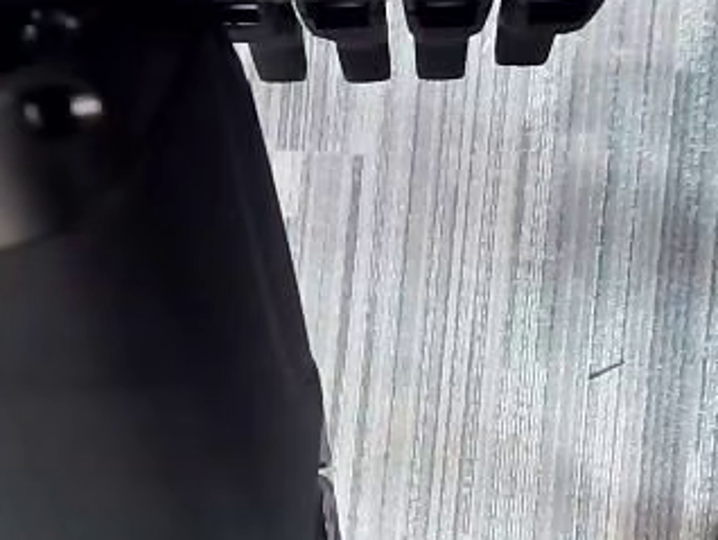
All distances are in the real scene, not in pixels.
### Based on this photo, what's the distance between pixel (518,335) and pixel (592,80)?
Looks like 228 millimetres.

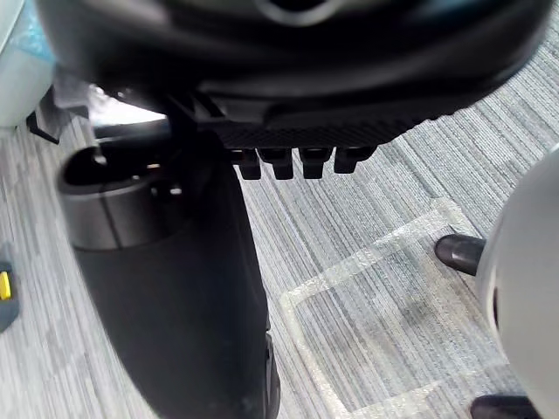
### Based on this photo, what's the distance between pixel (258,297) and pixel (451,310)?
Looks like 528 millimetres.

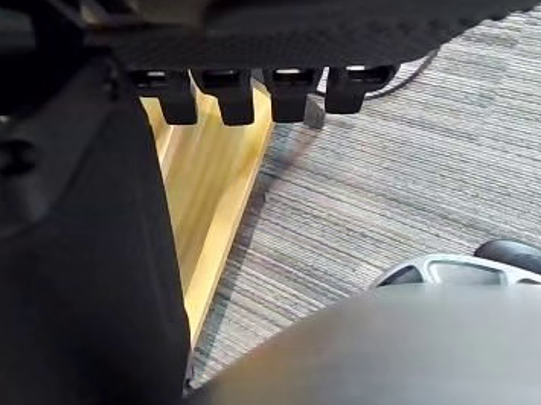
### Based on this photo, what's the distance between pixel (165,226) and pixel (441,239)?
Looks like 516 millimetres.

